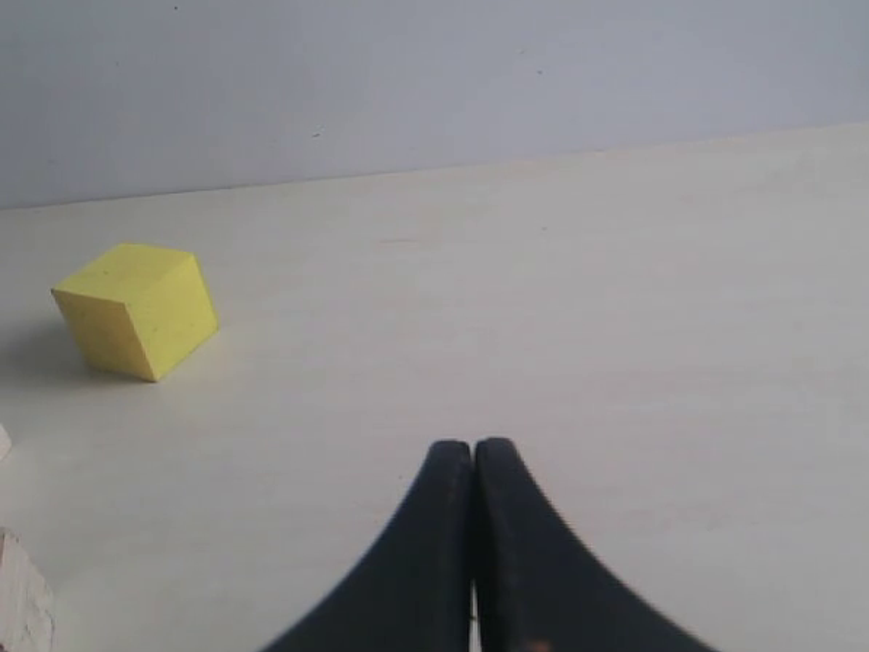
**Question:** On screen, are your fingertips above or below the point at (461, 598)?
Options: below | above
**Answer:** above

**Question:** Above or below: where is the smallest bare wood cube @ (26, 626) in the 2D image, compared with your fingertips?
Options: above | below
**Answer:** below

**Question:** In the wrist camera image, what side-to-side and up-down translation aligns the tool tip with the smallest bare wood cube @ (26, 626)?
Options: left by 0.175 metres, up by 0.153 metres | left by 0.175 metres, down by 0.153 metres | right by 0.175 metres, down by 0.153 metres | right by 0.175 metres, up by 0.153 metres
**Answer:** left by 0.175 metres, down by 0.153 metres

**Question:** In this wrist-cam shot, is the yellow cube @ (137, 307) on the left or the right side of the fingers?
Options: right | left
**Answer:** left

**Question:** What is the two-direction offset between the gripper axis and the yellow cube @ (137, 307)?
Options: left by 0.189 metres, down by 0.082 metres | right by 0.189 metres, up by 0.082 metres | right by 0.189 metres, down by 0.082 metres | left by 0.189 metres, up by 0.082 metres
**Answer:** left by 0.189 metres, down by 0.082 metres

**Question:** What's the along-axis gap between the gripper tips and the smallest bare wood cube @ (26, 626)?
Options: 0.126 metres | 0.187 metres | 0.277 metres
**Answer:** 0.126 metres

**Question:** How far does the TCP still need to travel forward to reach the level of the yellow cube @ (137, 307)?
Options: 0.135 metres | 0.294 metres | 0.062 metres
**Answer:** 0.294 metres

